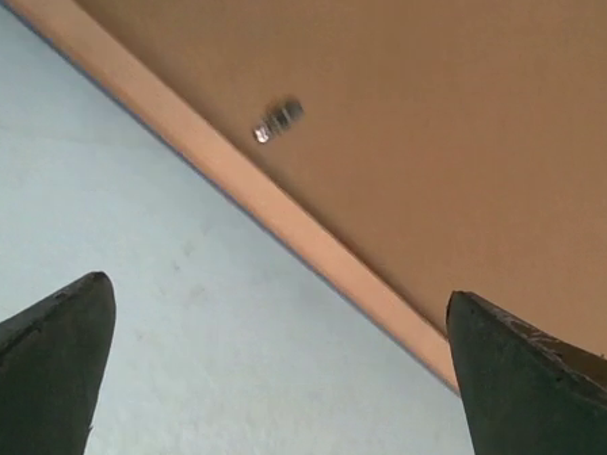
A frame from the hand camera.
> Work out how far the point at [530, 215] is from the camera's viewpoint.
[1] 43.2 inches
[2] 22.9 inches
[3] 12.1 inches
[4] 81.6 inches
3
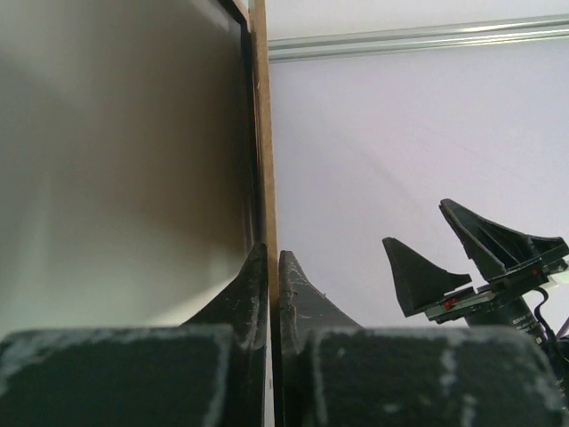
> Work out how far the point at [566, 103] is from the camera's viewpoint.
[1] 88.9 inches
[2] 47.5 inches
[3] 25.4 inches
3
